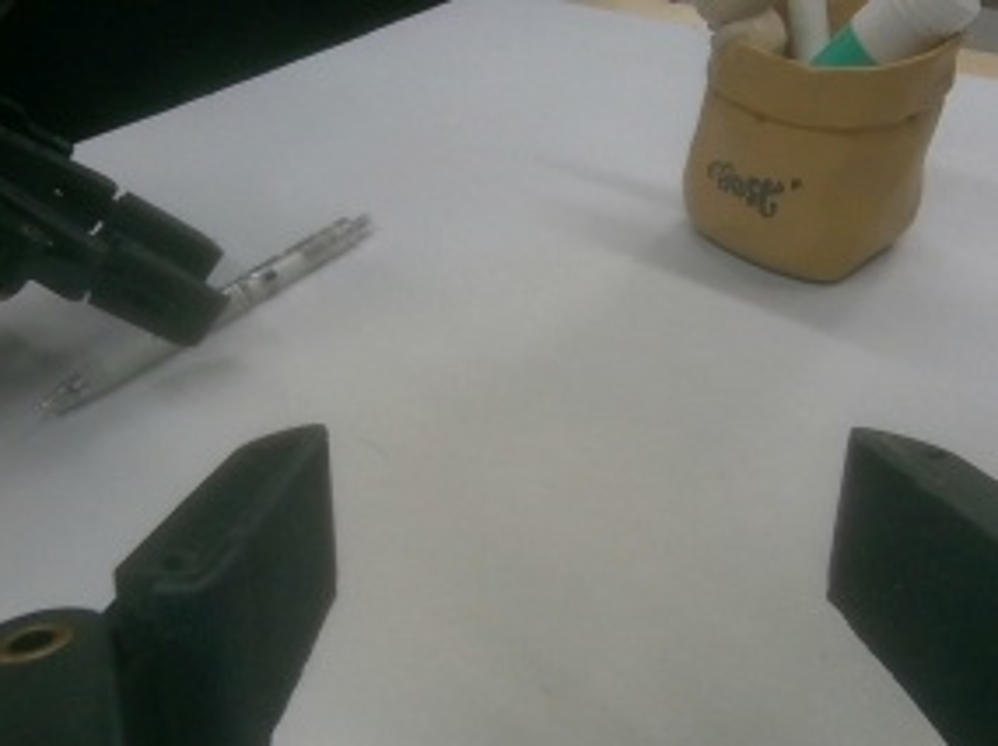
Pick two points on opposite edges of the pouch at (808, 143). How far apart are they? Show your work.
True size ≈ 7.6 cm
Edge pixels: (699, 119), (921, 169)
Size in the image = √((921 − 699)² + (169 − 119)²) = 228 px
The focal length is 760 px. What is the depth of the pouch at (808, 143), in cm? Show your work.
Distance from the camera = focal length × true size ÷ size in the image = 760 × 7.6 ÷ 228 = 25.3 cm
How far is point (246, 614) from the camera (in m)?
0.072
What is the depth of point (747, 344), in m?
0.257
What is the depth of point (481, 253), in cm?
31.5
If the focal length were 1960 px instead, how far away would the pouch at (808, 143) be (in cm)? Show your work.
Distance from the camera = focal length × true size ÷ size in the image = 1960 × 7.6 ÷ 228 = 65.3 cm
